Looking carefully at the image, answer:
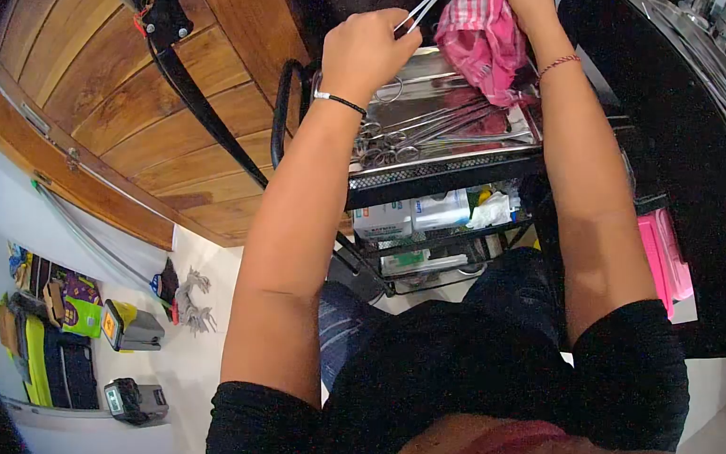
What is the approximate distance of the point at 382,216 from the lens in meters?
0.51

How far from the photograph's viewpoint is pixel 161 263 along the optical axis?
136.6 centimetres

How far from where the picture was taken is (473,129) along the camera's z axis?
15.15 inches

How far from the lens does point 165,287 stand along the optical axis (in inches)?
49.89

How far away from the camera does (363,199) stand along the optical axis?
324mm

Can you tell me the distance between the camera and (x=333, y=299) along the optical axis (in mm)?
623

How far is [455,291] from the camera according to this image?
100.8 centimetres
